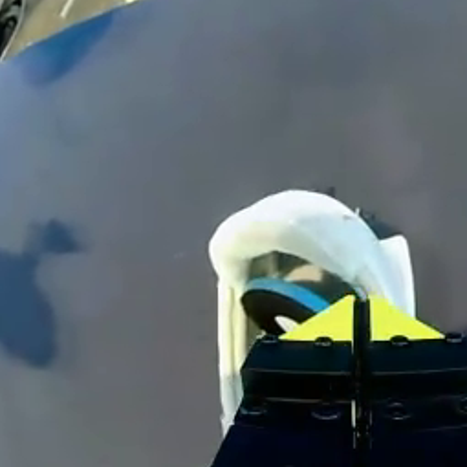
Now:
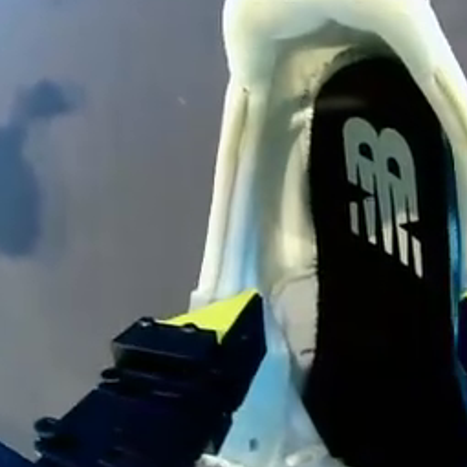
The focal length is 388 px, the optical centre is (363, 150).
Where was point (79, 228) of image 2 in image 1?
[93, 349]
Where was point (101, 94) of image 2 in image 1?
[108, 235]
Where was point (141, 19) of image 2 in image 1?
[140, 169]
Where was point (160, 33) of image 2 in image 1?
[157, 186]
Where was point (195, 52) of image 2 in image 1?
[189, 206]
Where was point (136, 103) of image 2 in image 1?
[140, 248]
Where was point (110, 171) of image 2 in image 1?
[120, 304]
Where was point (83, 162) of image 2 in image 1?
[94, 293]
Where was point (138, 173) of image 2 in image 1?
[146, 309]
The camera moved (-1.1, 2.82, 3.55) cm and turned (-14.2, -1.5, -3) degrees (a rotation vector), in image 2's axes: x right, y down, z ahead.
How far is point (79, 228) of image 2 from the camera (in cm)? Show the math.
Same point in image 1: (93, 349)
Lens distortion: too large to triangulate
Depth ≈ 19.1 cm
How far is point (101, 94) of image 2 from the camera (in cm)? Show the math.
Same point in image 1: (108, 235)
Lens distortion: too large to triangulate
Depth ≈ 20.1 cm
